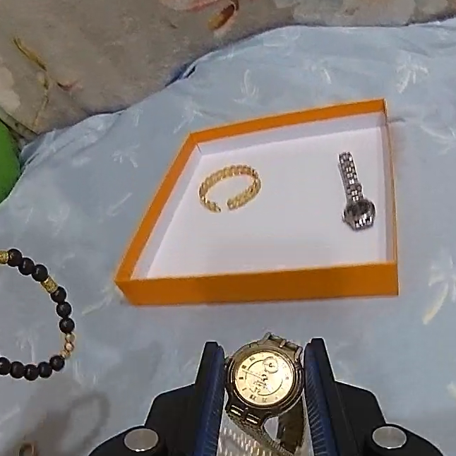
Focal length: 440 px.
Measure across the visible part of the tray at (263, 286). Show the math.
Real span ≈ 21.3 cm
Edge pixels: (148, 208), (395, 197)
Span in pixels = √((395 − 148)² + (208 − 197)²) = 247 px
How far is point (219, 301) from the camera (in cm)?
30.8
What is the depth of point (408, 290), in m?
0.271
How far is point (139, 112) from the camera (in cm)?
55.9
